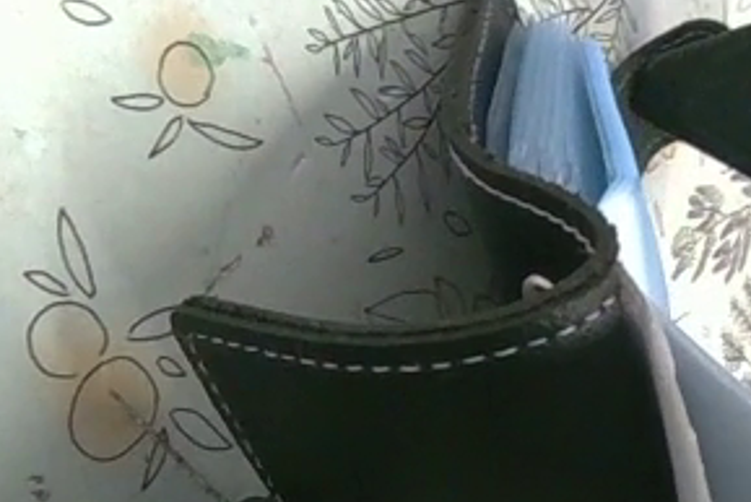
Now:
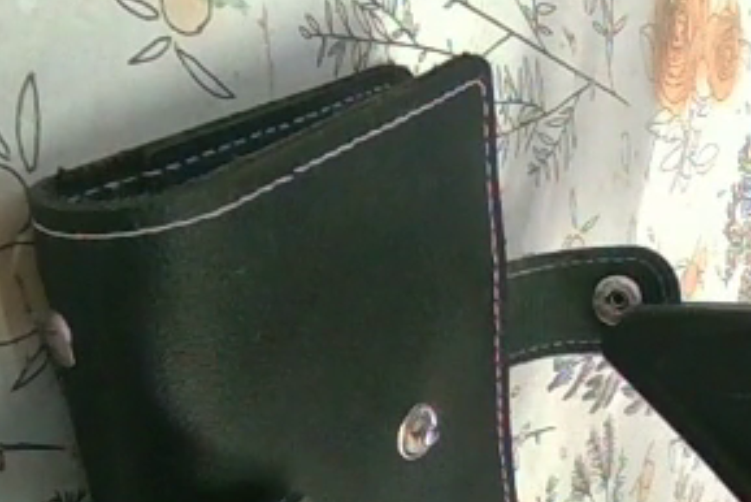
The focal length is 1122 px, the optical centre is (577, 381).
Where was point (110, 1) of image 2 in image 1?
[112, 108]
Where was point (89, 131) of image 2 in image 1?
[133, 235]
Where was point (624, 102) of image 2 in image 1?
out of view
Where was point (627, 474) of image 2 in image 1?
out of view
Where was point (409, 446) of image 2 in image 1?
hidden
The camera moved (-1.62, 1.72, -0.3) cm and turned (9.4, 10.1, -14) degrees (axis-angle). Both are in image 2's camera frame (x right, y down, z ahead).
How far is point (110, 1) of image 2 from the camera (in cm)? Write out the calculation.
Match in image 1: (112, 108)
Lens distortion: small
Without the rotation = (112, 108) rotated by (-9.4, -10.1, 14) degrees = (-52, 147)
Shift in x = -52 - 110 = -162 px
Pixels from centre = -52 - 577 = -629 px
Depth = (focal length * move right - pixels from centre * move ahead) / shift = (1122 * (-1.62) - (-629) * (-0.3)) / (-162) = (-1817.64 - 188.7) / (-162) = -2006.34 / (-162) = 12.4 cm
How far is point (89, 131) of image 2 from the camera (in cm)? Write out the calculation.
Match in image 1: (133, 235)
Lens distortion: small
Without the rotation = (133, 235) rotated by (-9.4, -10.1, 14) degrees = (-73, 278)
Shift in x = -73 - 89 = -162 px
Pixels from centre = -73 - 577 = -650 px
Depth = (focal length * move right - pixels from centre * move ahead) / shift = (1122 * (-1.62) - (-650) * (-0.3)) / (-162) = (-1817.64 - 195) / (-162) = -2012.64 / (-162) = 12.4 cm
